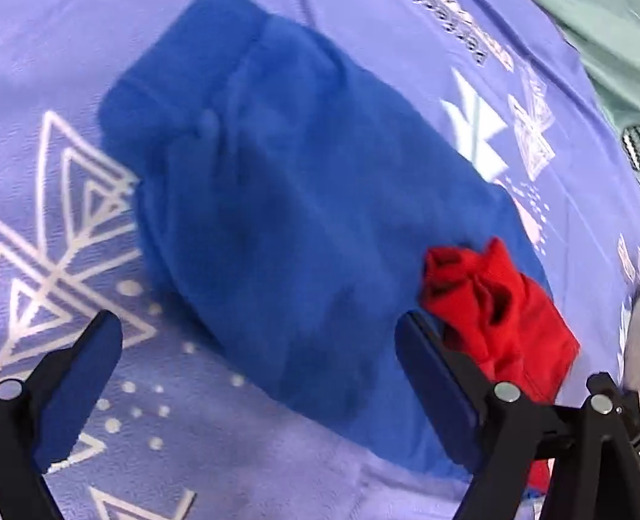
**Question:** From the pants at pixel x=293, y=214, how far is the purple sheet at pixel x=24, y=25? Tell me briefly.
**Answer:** Close to 0.163 metres.

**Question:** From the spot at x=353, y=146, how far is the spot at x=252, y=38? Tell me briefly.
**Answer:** Close to 0.070 metres.

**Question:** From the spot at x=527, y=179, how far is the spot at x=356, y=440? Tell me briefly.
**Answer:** Close to 0.317 metres.

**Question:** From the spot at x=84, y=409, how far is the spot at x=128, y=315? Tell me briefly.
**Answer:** Close to 0.059 metres.

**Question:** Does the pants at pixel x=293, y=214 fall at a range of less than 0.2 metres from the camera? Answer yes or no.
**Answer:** yes

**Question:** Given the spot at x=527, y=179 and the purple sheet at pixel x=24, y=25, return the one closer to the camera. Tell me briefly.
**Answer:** The purple sheet at pixel x=24, y=25, I think.

